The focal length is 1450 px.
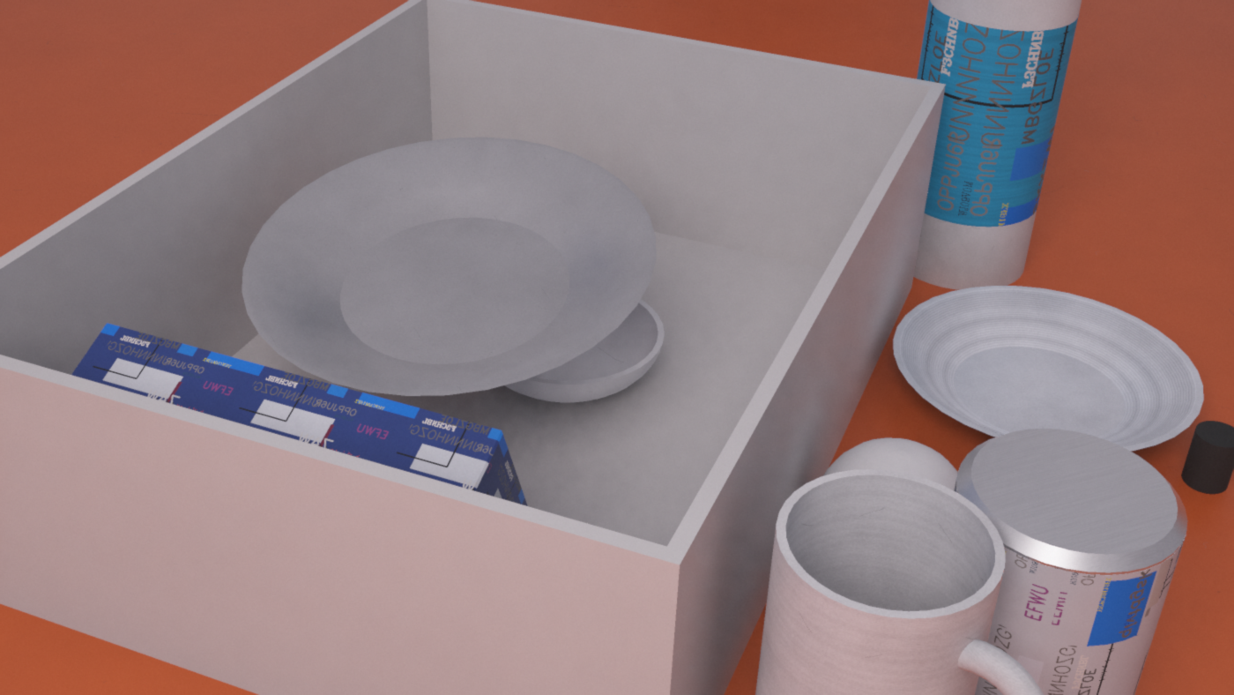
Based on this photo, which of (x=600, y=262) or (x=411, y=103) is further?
(x=411, y=103)

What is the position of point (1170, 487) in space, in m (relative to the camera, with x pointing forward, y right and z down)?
(0.478, 0.183, 0.046)

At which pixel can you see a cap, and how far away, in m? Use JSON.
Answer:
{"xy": [1210, 458], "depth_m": 0.645}

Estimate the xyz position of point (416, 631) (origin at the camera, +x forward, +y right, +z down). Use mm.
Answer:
(483, -67, 94)

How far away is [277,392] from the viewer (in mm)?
533

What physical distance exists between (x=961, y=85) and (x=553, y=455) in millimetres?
289

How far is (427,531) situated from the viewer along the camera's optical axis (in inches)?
17.96

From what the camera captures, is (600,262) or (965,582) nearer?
(965,582)

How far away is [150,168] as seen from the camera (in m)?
0.626

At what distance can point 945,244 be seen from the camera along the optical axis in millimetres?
791

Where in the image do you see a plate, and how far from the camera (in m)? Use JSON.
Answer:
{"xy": [449, 266], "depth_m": 0.665}

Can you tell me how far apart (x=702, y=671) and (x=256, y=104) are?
0.359 metres

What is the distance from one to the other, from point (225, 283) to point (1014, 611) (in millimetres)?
408

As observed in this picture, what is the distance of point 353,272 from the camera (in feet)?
2.181

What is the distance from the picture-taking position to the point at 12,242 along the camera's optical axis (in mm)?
811

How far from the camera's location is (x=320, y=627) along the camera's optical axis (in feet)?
1.644

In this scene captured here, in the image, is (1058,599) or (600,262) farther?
(600,262)

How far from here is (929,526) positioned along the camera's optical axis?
477mm

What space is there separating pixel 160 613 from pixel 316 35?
65.0 cm
